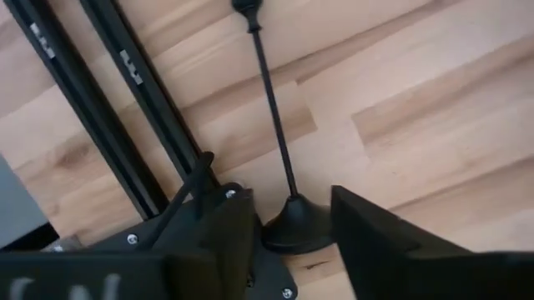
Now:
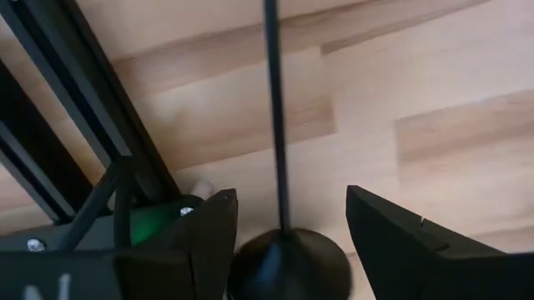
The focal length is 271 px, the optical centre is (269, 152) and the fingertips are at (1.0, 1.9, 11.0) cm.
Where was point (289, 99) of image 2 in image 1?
[283, 115]
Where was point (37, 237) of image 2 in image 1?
[134, 233]
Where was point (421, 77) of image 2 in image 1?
[360, 86]
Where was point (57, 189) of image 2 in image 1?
[152, 196]
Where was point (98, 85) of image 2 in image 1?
[175, 122]
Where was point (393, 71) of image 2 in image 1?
[342, 85]
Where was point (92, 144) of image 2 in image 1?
[175, 163]
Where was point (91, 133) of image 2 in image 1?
[174, 155]
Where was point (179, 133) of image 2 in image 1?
[221, 148]
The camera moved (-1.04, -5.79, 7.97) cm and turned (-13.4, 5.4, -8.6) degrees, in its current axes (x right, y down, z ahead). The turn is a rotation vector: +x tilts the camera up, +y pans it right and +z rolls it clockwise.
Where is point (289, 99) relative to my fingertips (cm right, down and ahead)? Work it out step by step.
In image 1: (283, 115)
Lens distortion: small
Corrected for the turn = (283, 115) rotated by (13.4, -5.4, 8.6) degrees = (268, 48)
Shift in y = 48 - 99 = -51 px
Pixels from centre = 48 - 152 = -104 px
Depth = (focal length × move down - pixels from centre × move ahead) / shift = (271 × (-5.79) - (-104) × 7.97) / (-51) = (-1569.09 - (-828.88)) / (-51) = -740.21 / (-51) = 14.5 cm
Right of the camera = (x - centre x) × depth / focal length = (289 - 269) × 14.5 / 271 = 1.1 cm
Down from the camera = (y - centre y) × depth / focal length = (99 - 152) × 14.5 / 271 = -2.8 cm
Offset = (right, down, depth) - fingertips = (1.1, -2.8, 14.5) - (1.0, 1.9, 11.0) = (0.1, -4.7, 3.5) cm
Would the fingertips close on that exact spot? no
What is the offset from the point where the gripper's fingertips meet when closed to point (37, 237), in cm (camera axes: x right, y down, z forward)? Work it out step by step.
In image 1: (134, 233)
Lens distortion: small
Corrected for the turn = (134, 233) rotated by (13.4, -5.4, 8.6) degrees = (99, 147)
Shift in y = 147 - 237 = -90 px
Pixels from centre = 147 - 152 = -5 px
Depth = (focal length × move down - pixels from centre × move ahead) / shift = (271 × (-5.79) - (-5) × 7.97) / (-90) = (-1569.09 - (-39.85)) / (-90) = -1529.24 / (-90) = 17.0 cm
Right of the camera ≈ -14.7 cm
Down from the camera ≈ 5.4 cm
Offset = (right, down, depth) - fingertips = (-14.7, 5.4, 17.0) - (1.0, 1.9, 11.0) = (-15.7, 3.5, 6.0) cm
Would the fingertips close on that exact spot? no
